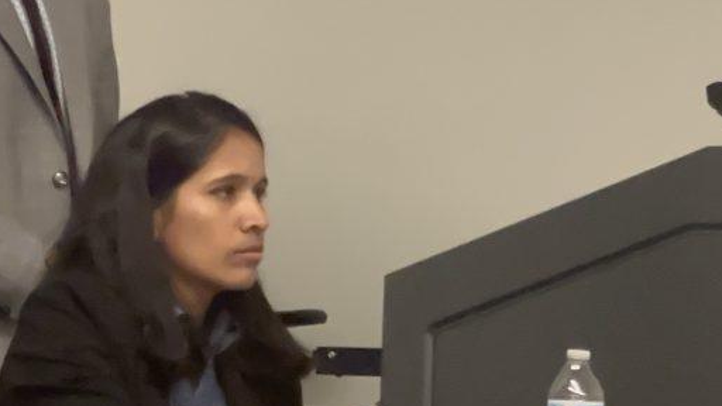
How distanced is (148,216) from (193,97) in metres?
0.30

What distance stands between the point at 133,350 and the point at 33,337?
0.38 ft

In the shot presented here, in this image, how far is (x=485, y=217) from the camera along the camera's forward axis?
9257 mm

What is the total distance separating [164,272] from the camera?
5368mm

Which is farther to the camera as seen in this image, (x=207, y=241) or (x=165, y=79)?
(x=165, y=79)

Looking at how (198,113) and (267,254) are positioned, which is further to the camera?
(267,254)

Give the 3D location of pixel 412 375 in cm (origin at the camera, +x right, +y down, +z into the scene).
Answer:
(7, 25, 641)

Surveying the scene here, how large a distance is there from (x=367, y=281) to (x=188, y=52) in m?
0.78

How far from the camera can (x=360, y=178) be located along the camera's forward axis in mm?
9667

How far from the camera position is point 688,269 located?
5.74 meters

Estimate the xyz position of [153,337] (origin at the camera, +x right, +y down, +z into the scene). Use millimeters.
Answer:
(-238, 154, 5174)

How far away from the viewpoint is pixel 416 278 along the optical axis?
6.40 meters

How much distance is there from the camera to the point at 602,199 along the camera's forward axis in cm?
596

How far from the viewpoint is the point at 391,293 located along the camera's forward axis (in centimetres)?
645

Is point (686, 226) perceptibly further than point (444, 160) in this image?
No

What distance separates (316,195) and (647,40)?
3.89 ft

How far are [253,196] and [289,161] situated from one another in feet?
14.2

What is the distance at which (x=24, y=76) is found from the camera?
6.53 meters

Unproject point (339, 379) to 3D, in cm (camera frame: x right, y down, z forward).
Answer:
(-5, 38, 965)

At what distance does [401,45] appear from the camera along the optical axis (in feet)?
31.4

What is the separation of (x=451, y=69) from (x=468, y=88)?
8 centimetres
